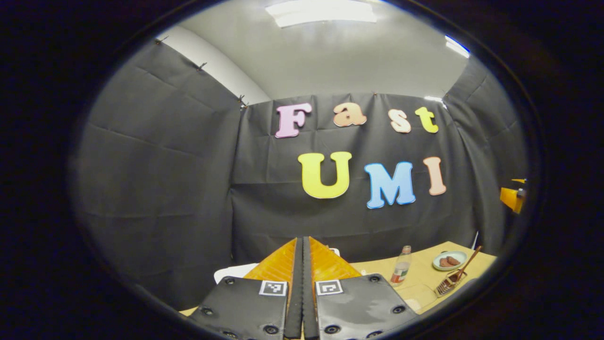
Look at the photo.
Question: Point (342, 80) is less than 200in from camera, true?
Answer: Yes.

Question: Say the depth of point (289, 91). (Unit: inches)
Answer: Approx. 109.3in.

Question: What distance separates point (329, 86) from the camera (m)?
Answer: Approx. 2.499m.

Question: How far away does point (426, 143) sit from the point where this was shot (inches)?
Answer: Approx. 33.2in.

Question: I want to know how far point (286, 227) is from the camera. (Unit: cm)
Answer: Approx. 90.3cm.

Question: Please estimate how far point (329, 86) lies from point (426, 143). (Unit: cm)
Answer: Approx. 238.7cm.

